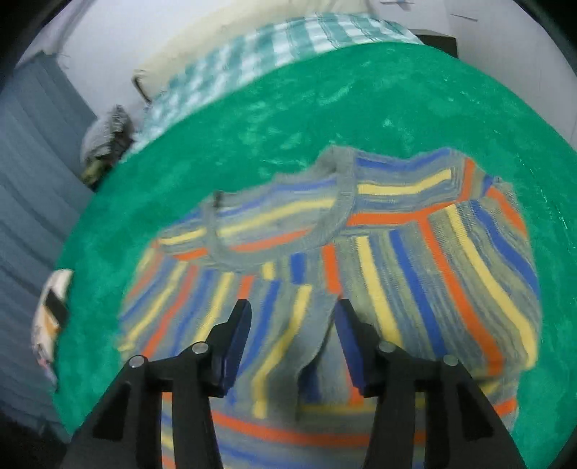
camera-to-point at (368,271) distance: 13.7 cm
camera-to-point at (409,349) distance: 10.5 cm
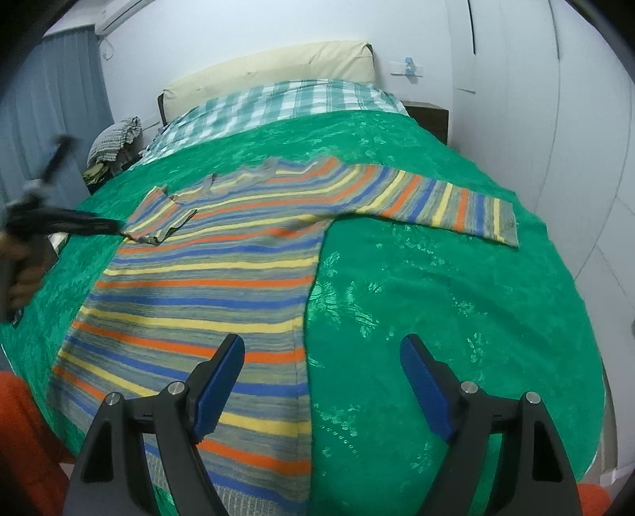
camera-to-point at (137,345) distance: 18.4 cm
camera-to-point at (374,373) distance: 15.7 cm
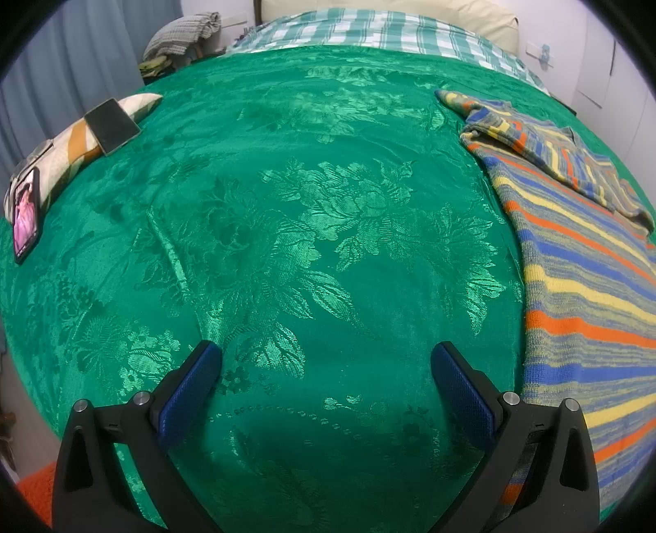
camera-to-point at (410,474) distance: 6.5 cm
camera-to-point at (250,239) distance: 12.5 cm
